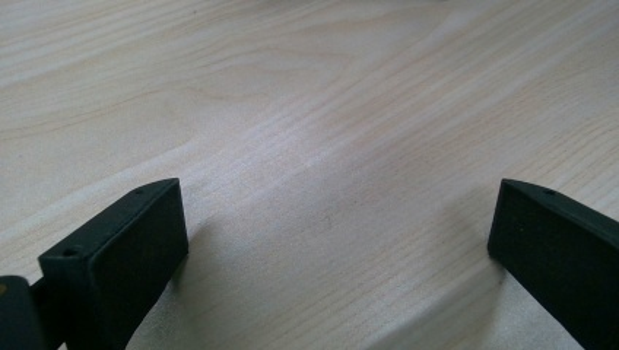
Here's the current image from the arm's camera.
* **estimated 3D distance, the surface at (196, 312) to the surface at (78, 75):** 138 mm
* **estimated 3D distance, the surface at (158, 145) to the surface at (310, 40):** 97 mm
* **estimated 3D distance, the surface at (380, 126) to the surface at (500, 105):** 63 mm
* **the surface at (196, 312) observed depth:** 114 mm
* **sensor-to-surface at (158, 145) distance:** 146 mm
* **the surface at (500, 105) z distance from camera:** 158 mm
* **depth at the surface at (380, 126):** 151 mm
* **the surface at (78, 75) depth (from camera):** 163 mm
